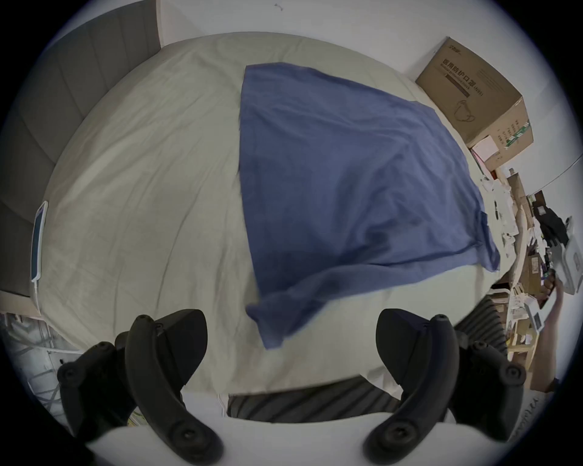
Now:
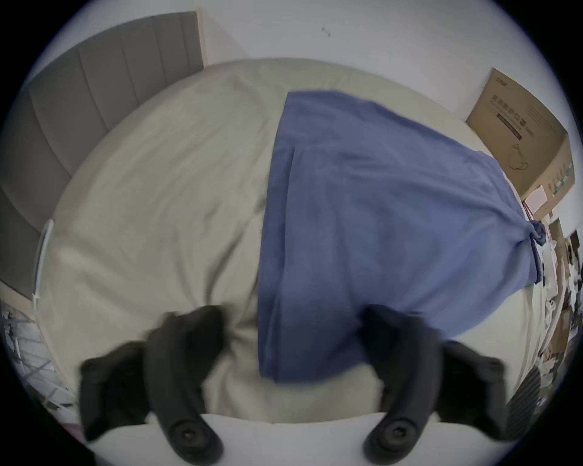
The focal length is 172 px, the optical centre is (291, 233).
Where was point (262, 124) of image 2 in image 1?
[231, 90]
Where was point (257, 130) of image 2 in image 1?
[228, 94]
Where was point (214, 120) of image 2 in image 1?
[196, 90]
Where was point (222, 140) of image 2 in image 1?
[206, 102]
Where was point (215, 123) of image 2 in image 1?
[198, 93]
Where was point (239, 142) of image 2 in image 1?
[218, 101]
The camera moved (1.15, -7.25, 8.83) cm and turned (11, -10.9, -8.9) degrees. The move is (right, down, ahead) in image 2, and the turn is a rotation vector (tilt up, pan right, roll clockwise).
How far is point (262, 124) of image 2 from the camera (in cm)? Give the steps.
Same point in image 1: (231, 90)
Lens distortion: too large to triangulate
Estimated depth: about 15.1 cm
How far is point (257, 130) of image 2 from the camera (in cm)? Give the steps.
Same point in image 1: (228, 94)
Lens distortion: too large to triangulate
Estimated depth: about 14.7 cm
